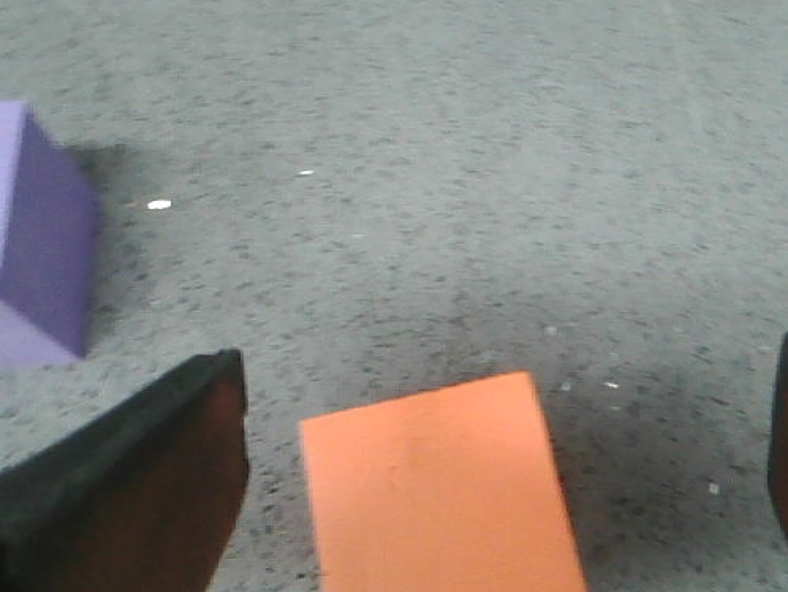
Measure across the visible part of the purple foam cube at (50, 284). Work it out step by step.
Real size ~ 6.8 cm
Endpoints: (50, 140), (50, 363)
Apparent size = 363 - 140 = 223 px
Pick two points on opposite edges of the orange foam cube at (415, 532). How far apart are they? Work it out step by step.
Real size ~ 5.8 cm
Endpoints: (319, 555), (564, 498)
Apparent size = sqrt((564 - 319)**2 + (555 - 498)**2) = 252 px
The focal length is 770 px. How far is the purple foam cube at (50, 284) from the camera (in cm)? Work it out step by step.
Distance from the camera = focal length * real size / apparent size = 770 * 6.8 / 223 = 23.5 cm
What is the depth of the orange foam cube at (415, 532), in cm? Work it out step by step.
Distance from the camera = focal length * real size / apparent size = 770 * 5.8 / 252 = 17.7 cm
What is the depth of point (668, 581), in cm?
23.9
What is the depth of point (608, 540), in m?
0.24
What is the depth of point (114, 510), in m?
0.07
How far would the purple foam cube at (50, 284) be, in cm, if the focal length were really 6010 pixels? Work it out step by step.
Distance from the camera = focal length * real size / apparent size = 6010 * 6.8 / 223 = 183.3 cm
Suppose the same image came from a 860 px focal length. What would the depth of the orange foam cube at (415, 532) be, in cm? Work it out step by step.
Distance from the camera = focal length * real size / apparent size = 860 * 5.8 / 252 = 19.8 cm
